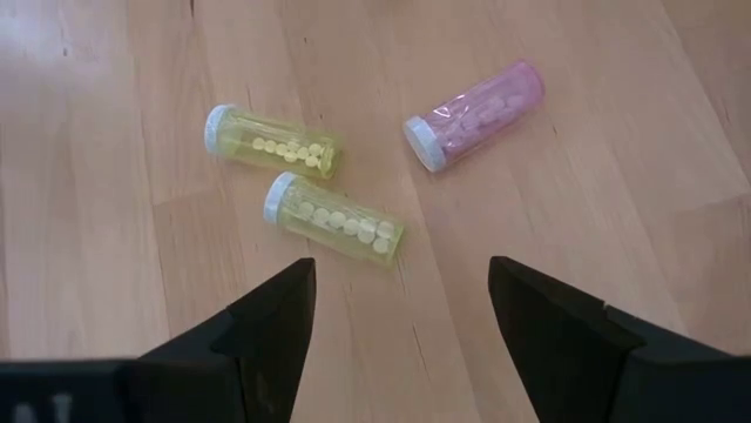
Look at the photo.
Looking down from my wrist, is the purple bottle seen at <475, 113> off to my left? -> No.
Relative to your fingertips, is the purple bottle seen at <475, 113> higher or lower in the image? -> Higher.
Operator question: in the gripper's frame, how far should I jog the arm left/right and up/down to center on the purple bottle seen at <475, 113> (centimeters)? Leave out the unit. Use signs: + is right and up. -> [3.3, 3.8]
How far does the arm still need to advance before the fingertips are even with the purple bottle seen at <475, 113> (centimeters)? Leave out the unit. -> 7.5
